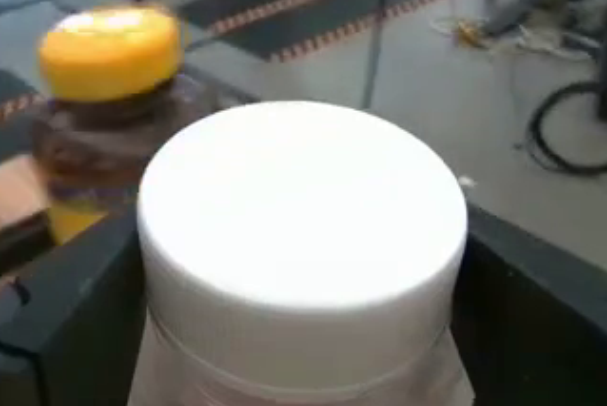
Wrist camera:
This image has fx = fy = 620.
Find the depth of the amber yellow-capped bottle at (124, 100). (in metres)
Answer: 0.204 metres.
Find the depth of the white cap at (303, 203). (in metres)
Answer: 0.091 metres.
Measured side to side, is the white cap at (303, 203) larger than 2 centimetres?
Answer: Yes.
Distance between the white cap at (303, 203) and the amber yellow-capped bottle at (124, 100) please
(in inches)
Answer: 4.9 inches.
